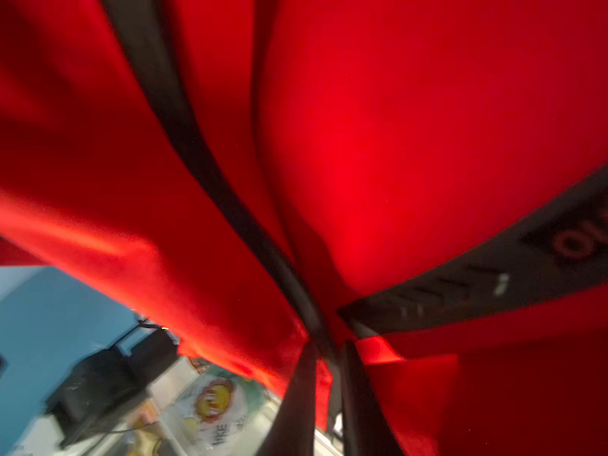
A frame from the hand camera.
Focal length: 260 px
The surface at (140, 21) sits forty-nine millimetres from the camera.
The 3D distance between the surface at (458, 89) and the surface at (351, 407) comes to seventy-three millimetres.
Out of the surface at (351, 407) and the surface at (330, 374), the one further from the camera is the surface at (330, 374).
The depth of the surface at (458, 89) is forty-five millimetres.
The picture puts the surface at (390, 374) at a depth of ninety-five millimetres.
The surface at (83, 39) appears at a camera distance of fifty-two millimetres.
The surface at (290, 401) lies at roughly seventy millimetres from the camera.
